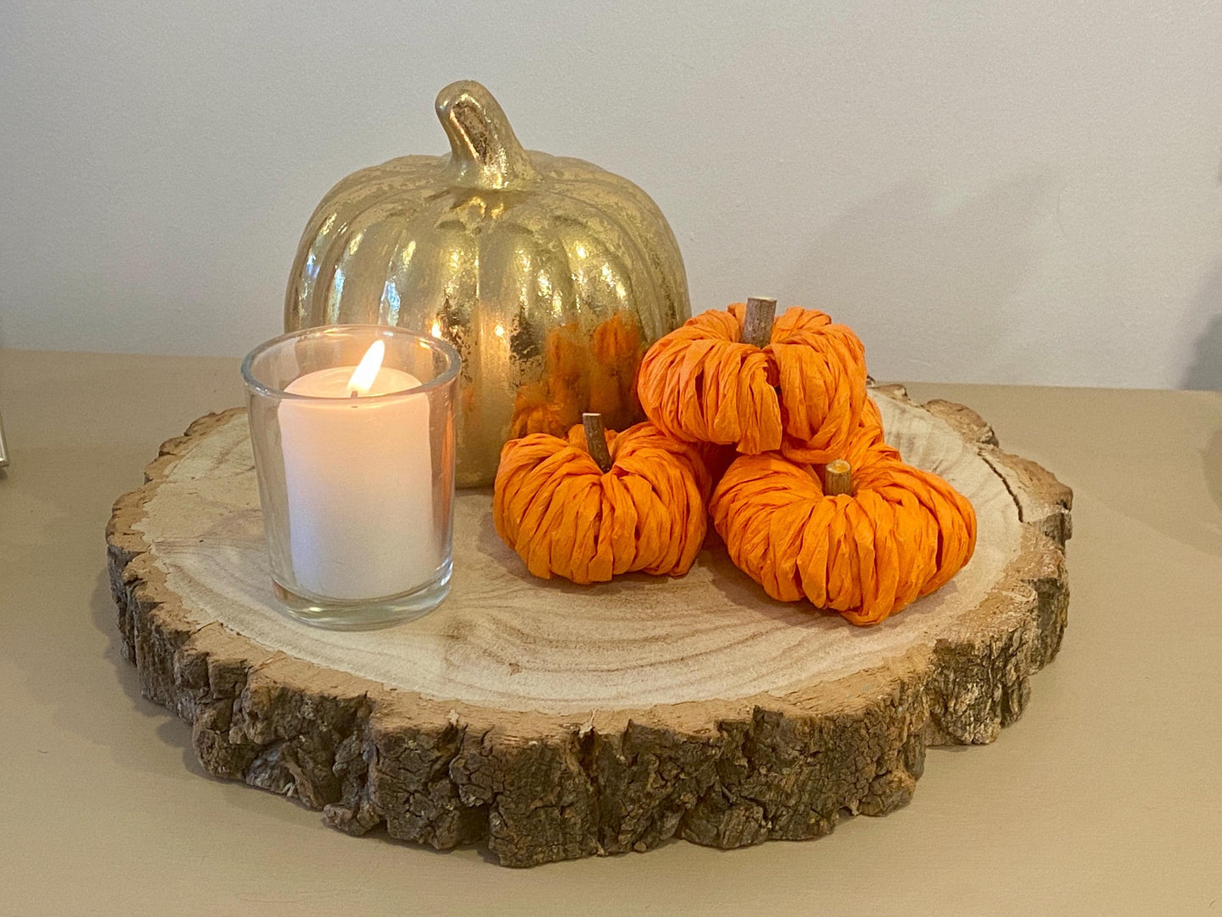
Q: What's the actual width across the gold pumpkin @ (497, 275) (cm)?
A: 11.8 centimetres.
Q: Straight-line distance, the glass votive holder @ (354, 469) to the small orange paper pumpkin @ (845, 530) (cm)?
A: 14.2 centimetres.
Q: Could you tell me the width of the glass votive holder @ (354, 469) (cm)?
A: 5.6 centimetres.
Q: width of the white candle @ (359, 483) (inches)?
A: 1.6 inches.
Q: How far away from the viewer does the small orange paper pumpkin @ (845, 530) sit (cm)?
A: 56.5 centimetres.
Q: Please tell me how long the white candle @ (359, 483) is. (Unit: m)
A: 0.067 metres.
